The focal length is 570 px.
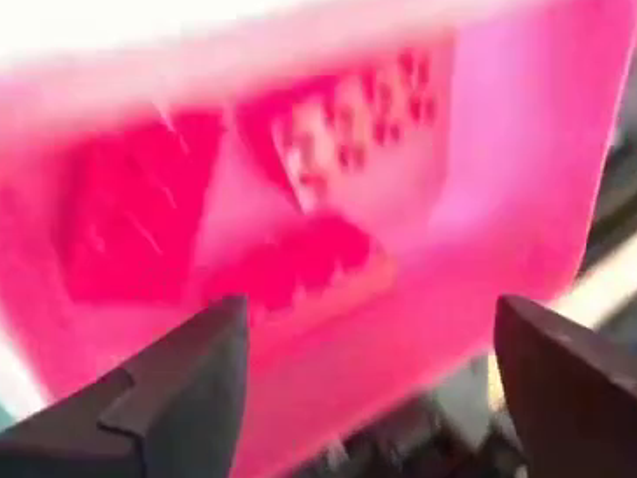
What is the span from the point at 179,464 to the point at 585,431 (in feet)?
0.177

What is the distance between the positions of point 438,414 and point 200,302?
0.353 ft

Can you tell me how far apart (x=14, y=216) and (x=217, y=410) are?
4.26 inches

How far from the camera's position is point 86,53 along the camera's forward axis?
15.1 centimetres

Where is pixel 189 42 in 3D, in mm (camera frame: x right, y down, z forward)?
(-38, -58, 165)

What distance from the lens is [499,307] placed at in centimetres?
10.8

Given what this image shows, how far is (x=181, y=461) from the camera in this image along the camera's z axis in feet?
0.227

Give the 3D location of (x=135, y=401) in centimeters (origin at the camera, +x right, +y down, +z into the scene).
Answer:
(-2.1, 1.9, 6.5)

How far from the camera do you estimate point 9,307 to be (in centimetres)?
17.2

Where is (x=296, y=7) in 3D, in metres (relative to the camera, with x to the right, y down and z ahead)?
(-0.007, -0.073, 0.178)

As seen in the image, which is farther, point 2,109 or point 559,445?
point 2,109

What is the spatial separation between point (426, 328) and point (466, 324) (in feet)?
0.051

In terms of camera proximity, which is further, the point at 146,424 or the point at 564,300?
the point at 564,300

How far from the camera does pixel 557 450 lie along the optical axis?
86 millimetres

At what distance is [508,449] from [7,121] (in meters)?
0.204

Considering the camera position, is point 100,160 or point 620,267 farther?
point 620,267

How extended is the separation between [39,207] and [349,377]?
114mm

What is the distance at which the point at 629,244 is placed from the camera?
0.370 metres

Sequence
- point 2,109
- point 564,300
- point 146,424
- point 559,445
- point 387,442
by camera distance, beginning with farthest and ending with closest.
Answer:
point 564,300
point 387,442
point 2,109
point 559,445
point 146,424

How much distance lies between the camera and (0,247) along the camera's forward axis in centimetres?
16.2

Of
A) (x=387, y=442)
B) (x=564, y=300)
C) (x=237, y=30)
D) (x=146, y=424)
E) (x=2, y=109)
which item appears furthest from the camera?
(x=564, y=300)

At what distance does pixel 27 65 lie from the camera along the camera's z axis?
14.5 centimetres

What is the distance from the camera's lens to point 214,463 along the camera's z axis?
0.083 meters
